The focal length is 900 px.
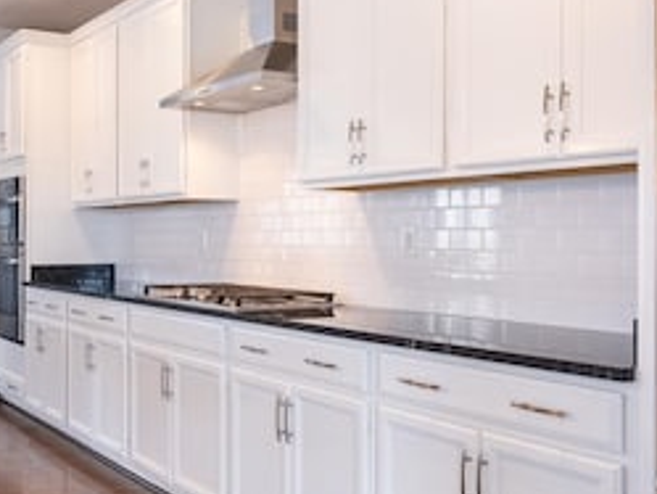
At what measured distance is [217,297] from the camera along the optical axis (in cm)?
392

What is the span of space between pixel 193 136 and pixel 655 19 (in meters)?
2.94

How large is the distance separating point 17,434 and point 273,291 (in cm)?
201

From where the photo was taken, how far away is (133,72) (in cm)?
484

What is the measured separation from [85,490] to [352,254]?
164 centimetres

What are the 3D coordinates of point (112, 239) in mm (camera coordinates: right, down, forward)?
(-1421, -52, 5760)

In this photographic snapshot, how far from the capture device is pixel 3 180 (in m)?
5.75

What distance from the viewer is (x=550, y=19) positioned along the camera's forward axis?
2557 millimetres

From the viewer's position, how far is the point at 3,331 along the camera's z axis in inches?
225

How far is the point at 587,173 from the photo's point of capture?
9.13ft

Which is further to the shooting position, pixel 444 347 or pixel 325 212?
pixel 325 212

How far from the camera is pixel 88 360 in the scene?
4557mm

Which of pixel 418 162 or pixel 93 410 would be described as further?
pixel 93 410

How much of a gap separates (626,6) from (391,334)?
41.7 inches

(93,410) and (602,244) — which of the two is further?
(93,410)

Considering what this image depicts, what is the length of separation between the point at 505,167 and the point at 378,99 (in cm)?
60

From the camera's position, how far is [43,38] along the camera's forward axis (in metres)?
5.51

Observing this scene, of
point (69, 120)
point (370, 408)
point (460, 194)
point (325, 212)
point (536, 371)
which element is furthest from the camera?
point (69, 120)

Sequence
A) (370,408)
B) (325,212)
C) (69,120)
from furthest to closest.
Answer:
1. (69,120)
2. (325,212)
3. (370,408)

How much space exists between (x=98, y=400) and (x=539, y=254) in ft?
7.94

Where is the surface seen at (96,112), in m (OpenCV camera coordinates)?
(-1.39, -0.81, 5.24)

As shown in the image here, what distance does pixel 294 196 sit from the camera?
13.9 ft

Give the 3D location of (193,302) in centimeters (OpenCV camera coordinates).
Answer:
(-56, 23, 369)
